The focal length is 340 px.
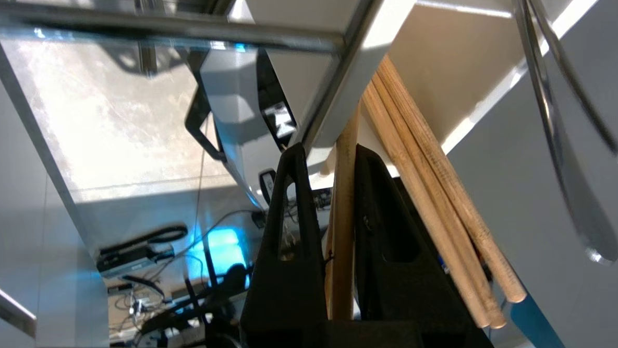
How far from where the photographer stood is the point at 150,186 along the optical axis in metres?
1.066

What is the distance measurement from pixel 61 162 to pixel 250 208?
68.9 cm

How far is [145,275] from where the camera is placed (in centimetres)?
161.6

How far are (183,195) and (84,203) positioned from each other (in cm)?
29.9

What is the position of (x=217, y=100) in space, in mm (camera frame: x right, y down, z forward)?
(-150, -120, 548)

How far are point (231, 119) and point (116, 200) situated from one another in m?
0.710

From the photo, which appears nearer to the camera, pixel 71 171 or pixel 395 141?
pixel 395 141

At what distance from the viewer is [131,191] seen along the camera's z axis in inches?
41.52

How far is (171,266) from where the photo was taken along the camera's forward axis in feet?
5.233

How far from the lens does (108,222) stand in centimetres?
115.7

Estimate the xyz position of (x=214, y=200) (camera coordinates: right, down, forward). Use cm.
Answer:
(-35.5, 10.0, 125.0)

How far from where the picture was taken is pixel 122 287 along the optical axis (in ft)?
5.370

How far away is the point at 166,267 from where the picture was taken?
159.0 centimetres

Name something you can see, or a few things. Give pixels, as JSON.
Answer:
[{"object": "metal utensil handle", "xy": [565, 155]}]

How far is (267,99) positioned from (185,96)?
31.8 centimetres

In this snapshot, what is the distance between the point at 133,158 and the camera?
3.084 feet

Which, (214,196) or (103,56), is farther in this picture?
(214,196)
